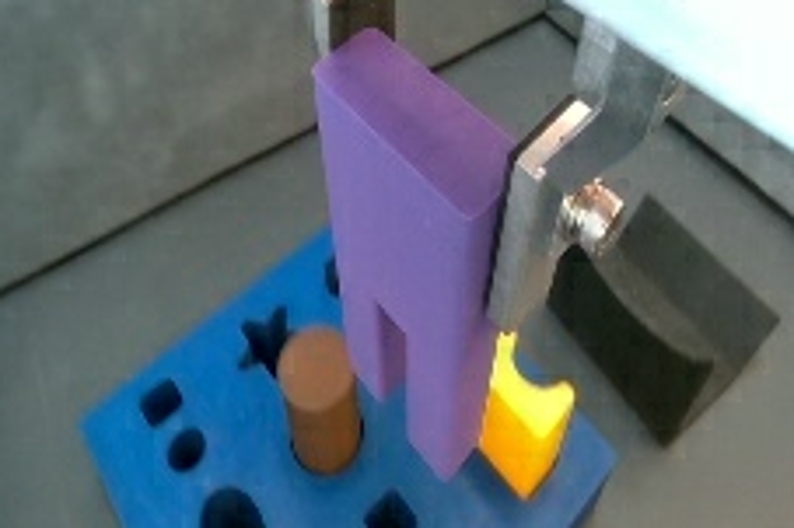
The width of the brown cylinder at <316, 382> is 3.5 centimetres.
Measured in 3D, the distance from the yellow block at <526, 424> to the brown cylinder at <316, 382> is 10.7 centimetres.
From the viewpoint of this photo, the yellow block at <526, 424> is 27.1 centimetres away.
